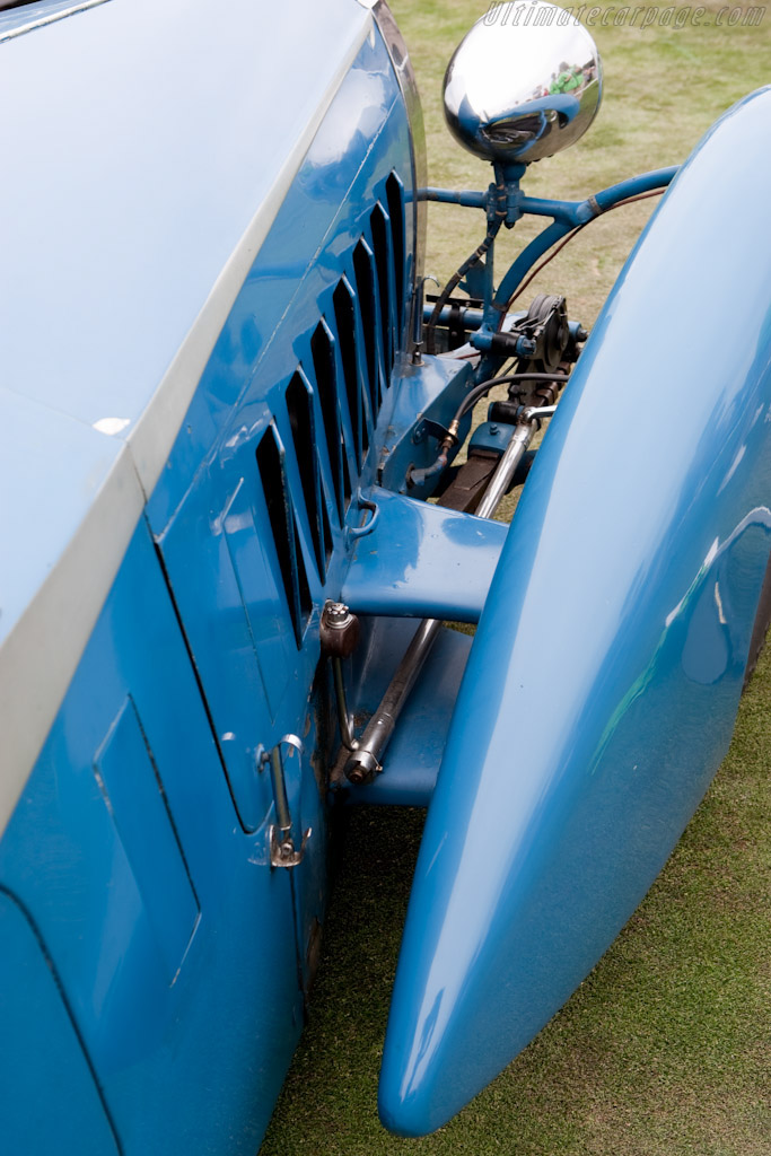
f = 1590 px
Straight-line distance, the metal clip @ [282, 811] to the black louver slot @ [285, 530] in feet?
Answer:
0.9 ft.
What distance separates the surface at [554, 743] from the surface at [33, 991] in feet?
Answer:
1.6 ft.
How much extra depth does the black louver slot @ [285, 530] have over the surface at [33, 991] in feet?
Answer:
1.3 ft.
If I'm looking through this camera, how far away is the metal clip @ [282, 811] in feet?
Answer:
4.5 ft.
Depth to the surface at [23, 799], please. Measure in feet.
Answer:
3.4 ft.
